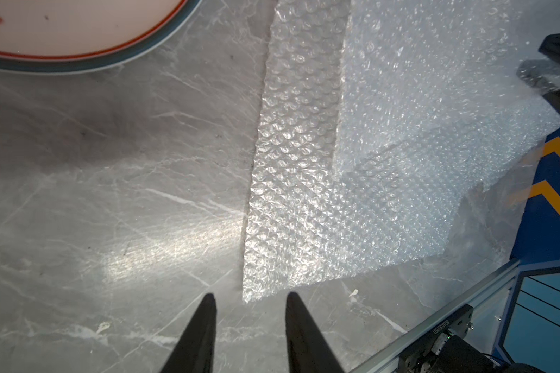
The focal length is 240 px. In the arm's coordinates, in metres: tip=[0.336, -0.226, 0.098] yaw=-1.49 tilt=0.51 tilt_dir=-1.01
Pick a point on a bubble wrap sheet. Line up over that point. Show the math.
Bubble wrap sheet: pixel (355, 201)
Going straight down, the gripper lands at: (201, 222)
Offset right in the image: about 0.151 m
Offset up in the image: about -0.009 m, after correcting for the viewing angle (in raw pixels, the point is above the landing spot)
Image right, in the arm's axes = (cos(yaw), sin(yaw)) = (cos(-1.49), sin(-1.49)) = (0.081, -0.997)
Image up, in the arm's axes = (-sin(yaw), cos(yaw)) = (0.997, 0.081)
Move = offset right * image right + offset up * image up = 0.151 * (0.081, -0.997) + (-0.009) * (0.997, 0.081) = (0.003, -0.151) m
Target = tip + move = (0.336, -0.226) + (0.003, -0.151) = (0.339, -0.377) m
Distance to move = sqrt(0.003^2 + (-0.151)^2) = 0.151 m
Lined up to begin with (within 0.02 m)? 0.151 >= 0.02, so no
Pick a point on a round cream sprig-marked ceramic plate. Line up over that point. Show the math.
Round cream sprig-marked ceramic plate: pixel (17, 18)
Going straight down, the gripper lands at: (201, 222)
Offset right in the image: about -0.075 m
Offset up in the image: about 0.106 m
Image right, in the arm's axes = (cos(yaw), sin(yaw)) = (cos(-1.49), sin(-1.49)) = (0.081, -0.997)
Image up, in the arm's axes = (-sin(yaw), cos(yaw)) = (0.997, 0.081)
Move = offset right * image right + offset up * image up = -0.075 * (0.081, -0.997) + 0.106 * (0.997, 0.081) = (0.100, 0.083) m
Target = tip + move = (0.336, -0.226) + (0.100, 0.083) = (0.436, -0.143) m
Distance to move = sqrt(0.100^2 + 0.083^2) = 0.130 m
Lined up to begin with (within 0.02 m)? 0.130 >= 0.02, so no
